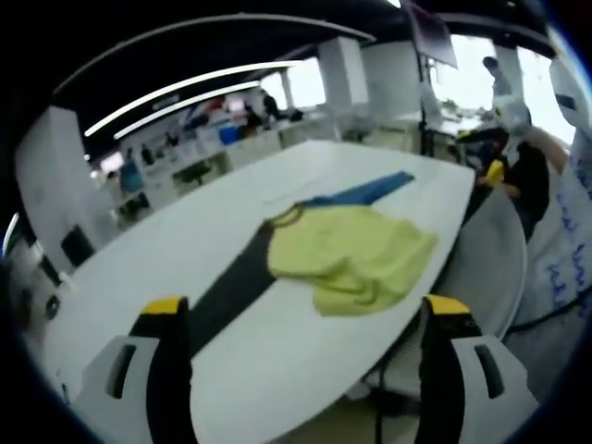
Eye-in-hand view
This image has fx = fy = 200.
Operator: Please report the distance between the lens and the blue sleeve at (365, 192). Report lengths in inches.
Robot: 24.9 in.
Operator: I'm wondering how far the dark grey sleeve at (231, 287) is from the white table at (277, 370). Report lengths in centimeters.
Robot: 22.0 cm.
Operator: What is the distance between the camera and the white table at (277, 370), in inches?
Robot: 9.3 in.
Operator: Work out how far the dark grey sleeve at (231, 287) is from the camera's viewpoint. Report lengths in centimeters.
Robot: 40.1 cm.
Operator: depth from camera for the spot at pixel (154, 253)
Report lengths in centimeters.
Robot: 56.5 cm.
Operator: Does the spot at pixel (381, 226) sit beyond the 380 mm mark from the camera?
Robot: Yes.
